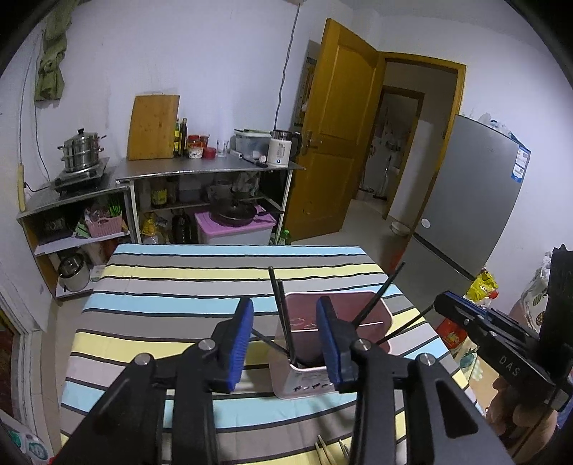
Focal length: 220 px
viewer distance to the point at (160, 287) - 15.6 in.
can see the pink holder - Yes.
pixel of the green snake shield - Not in view.
